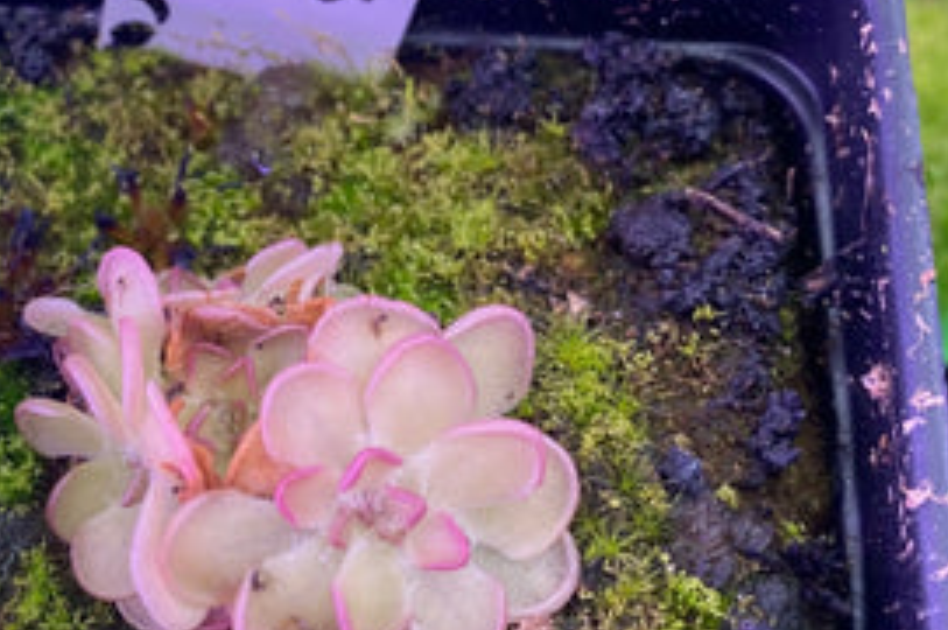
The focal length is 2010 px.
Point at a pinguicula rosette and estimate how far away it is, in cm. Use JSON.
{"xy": [306, 470], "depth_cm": 11.7}
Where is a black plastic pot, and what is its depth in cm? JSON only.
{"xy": [883, 488], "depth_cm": 12.0}
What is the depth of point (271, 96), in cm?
14.1
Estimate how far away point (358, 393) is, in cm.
12.0
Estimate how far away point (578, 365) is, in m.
0.131
